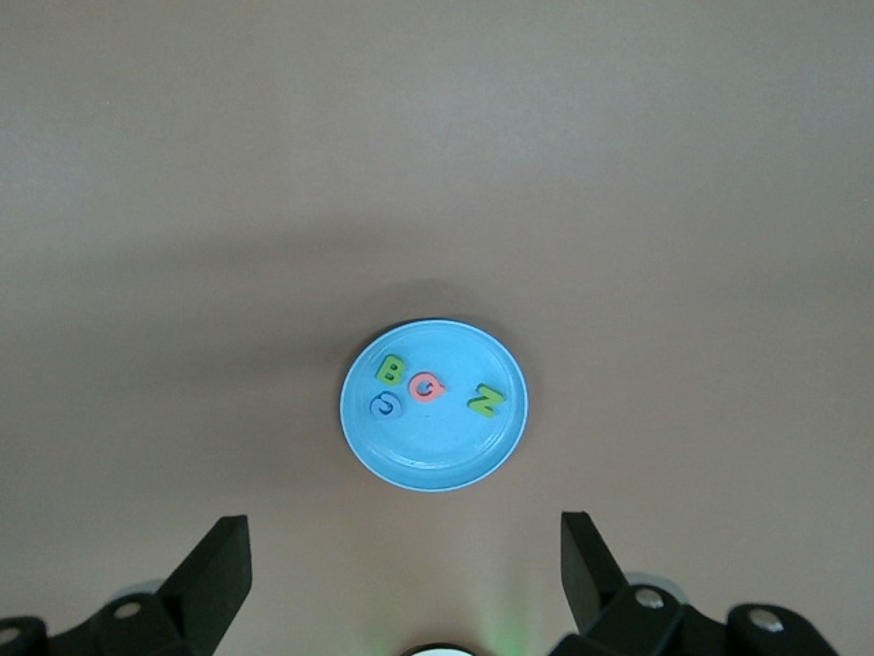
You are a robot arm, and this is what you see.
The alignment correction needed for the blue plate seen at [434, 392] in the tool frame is 0.9 cm to the right and 5.4 cm down.
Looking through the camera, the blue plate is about 56.6 cm away.
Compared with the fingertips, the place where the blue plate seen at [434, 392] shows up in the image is higher.
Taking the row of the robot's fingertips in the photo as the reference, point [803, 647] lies below it.
